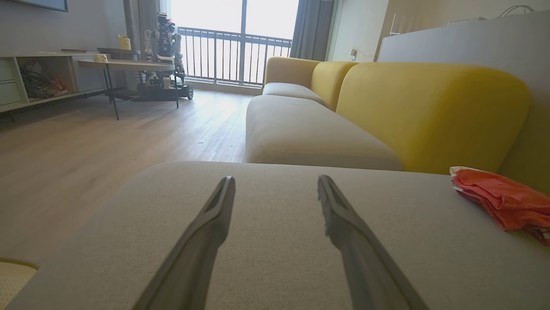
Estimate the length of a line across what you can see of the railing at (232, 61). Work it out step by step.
True span: about 82.5 cm
Edges: (230, 81), (235, 33)
Span in the image = sqrt((235 - 230)^2 + (81 - 33)^2) = 48 px
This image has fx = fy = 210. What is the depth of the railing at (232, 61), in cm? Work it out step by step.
Depth = focal length * true span / span in the image = 210 * 82.5 / 48 = 360.9 cm
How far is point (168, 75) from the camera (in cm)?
270.4
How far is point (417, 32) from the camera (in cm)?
128.8
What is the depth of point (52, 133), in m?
1.435
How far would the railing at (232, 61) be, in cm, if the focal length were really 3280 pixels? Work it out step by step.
Depth = focal length * true span / span in the image = 3280 * 82.5 / 48 = 5637.5 cm
